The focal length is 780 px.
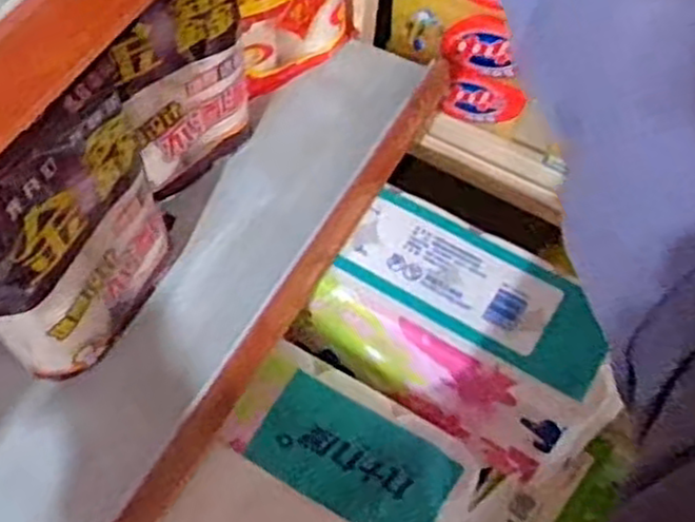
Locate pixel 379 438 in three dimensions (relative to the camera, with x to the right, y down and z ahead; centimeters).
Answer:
(2.7, 14.9, 66.7)

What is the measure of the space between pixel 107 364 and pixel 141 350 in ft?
0.086

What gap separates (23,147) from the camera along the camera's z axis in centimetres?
39.9

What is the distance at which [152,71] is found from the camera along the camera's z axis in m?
0.534

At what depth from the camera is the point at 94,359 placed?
54.7cm

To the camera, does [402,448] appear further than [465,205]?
No

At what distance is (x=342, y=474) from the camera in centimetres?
65.7

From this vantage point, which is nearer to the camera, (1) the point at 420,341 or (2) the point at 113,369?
(2) the point at 113,369

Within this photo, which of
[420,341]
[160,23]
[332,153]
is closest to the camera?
[160,23]

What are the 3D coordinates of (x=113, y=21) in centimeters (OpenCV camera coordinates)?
(-10.3, -10.5, 33.6)

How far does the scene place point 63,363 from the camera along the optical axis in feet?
1.733

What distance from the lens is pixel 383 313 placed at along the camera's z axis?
643 millimetres

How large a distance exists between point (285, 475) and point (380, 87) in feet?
1.172

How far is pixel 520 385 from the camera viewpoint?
2.005ft

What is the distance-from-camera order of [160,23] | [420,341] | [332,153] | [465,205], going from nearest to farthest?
[160,23]
[420,341]
[332,153]
[465,205]

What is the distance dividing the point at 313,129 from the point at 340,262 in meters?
0.134

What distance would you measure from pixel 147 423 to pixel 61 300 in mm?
115

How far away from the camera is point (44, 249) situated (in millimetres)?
435

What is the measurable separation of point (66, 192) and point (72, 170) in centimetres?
1.3

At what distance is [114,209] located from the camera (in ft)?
1.629

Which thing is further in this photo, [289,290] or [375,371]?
[375,371]

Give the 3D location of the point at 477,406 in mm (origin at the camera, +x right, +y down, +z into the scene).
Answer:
(107, 120, 659)

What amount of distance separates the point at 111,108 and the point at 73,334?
165 millimetres
